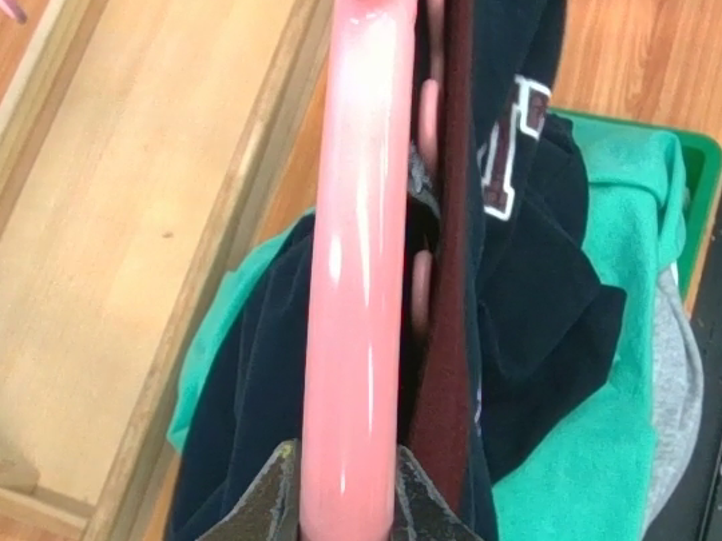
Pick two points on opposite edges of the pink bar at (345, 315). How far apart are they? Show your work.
Physical size ≈ 1.1 cm
Opposite edges: (310, 314), (400, 318)
Size in the image = √((400 − 310)² + (318 − 314)²) = 90 px
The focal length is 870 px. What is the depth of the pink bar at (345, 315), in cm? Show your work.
Distance from the camera = focal length × physical size ÷ size in the image = 870 × 1.1 ÷ 90 = 10.6 cm
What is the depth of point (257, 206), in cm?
66.8
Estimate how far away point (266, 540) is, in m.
0.100
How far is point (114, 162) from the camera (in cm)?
72.8
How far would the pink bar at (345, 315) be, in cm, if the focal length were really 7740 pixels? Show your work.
Distance from the camera = focal length × physical size ÷ size in the image = 7740 × 1.1 ÷ 90 = 94.6 cm
